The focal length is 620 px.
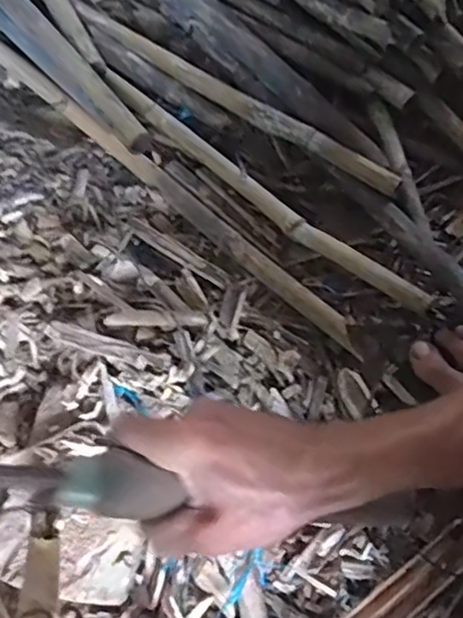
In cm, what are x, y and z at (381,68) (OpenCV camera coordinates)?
(16.4, -26.0, 68.7)

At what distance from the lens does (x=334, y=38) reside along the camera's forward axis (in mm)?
698

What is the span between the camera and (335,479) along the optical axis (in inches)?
12.56

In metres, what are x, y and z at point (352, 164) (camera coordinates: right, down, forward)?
(0.123, -0.144, 0.634)

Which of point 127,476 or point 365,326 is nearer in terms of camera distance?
point 127,476

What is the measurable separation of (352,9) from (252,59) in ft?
0.383

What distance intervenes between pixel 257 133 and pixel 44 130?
0.240m

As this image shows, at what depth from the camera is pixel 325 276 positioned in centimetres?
65.8

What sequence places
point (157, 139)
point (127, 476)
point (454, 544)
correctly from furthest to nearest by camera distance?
point (157, 139) > point (454, 544) > point (127, 476)

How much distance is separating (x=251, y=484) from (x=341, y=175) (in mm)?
419

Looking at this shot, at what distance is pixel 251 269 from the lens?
2.080 ft

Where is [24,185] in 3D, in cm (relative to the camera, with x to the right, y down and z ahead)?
(-22.4, -13.3, 71.2)

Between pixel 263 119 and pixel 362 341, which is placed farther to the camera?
pixel 263 119

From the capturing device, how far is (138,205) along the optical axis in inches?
27.18

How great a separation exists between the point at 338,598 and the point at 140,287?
0.342 meters

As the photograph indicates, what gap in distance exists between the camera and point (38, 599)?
405 millimetres

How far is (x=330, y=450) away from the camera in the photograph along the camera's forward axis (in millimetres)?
327

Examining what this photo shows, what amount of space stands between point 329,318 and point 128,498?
328 millimetres

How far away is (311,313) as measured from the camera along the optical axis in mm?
605

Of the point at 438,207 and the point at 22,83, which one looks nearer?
the point at 438,207

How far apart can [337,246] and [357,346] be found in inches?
3.97

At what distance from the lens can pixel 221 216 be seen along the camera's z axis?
66.0 centimetres

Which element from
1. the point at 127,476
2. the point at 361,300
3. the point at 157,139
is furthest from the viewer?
the point at 157,139
